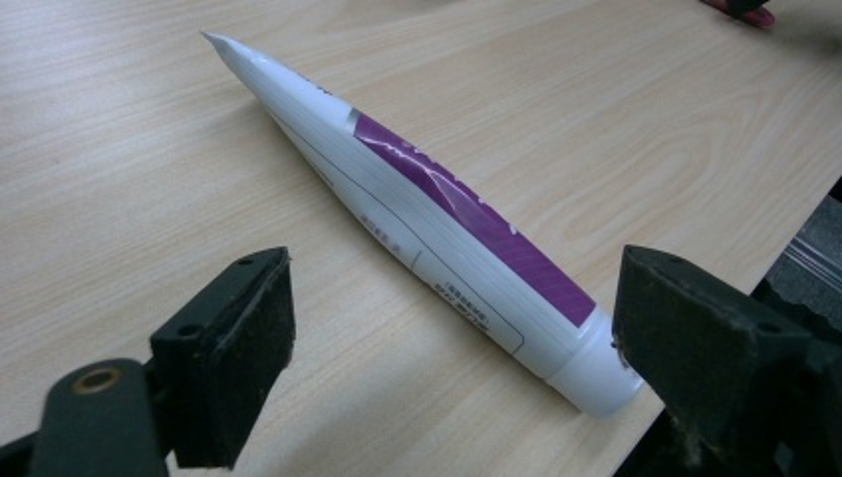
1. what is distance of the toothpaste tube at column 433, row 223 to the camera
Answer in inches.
It's 5.6 in away.
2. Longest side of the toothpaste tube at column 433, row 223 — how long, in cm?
Probably 19.4 cm.
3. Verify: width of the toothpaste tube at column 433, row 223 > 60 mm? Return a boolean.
False
